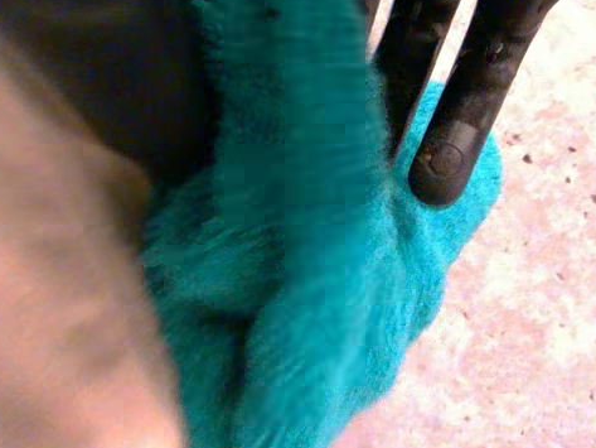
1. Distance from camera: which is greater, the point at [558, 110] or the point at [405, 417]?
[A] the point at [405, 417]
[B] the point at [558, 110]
A
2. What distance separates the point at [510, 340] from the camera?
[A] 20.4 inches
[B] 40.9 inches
A
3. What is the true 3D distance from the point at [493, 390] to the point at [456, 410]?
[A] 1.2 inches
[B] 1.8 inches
B
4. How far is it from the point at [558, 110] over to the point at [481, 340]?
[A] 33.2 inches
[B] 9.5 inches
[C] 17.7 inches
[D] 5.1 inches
B
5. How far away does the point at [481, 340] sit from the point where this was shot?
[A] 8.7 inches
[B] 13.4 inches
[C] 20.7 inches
C
